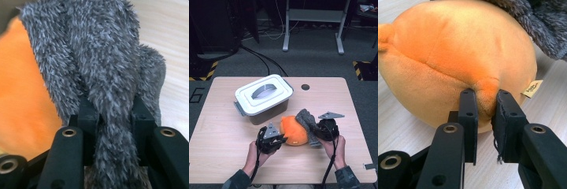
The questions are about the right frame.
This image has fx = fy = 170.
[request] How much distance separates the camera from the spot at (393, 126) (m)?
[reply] Roughly 0.178 metres
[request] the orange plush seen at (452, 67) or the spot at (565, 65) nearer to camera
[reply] The orange plush seen at (452, 67)
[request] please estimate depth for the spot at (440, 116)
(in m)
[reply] Roughly 0.120 metres
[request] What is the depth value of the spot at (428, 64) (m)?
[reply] Roughly 0.122 metres
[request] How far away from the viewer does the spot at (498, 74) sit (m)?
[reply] Roughly 0.104 metres
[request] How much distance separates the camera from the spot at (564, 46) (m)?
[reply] Roughly 0.157 metres
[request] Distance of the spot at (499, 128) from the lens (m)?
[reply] Roughly 0.085 metres
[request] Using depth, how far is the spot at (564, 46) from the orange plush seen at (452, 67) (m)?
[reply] Roughly 0.111 metres
